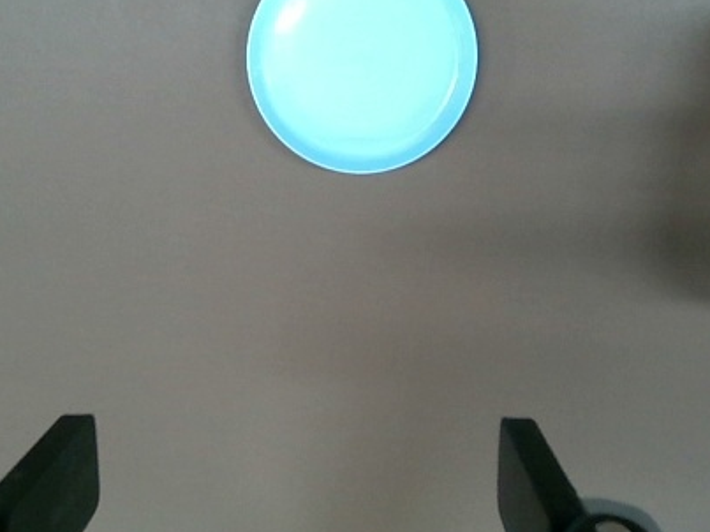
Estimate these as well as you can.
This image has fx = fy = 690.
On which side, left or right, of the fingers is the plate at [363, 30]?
Right!
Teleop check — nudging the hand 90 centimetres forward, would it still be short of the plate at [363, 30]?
no
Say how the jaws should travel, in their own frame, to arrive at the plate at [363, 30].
2.9 centimetres to the right, 16.3 centimetres up, 40.4 centimetres forward
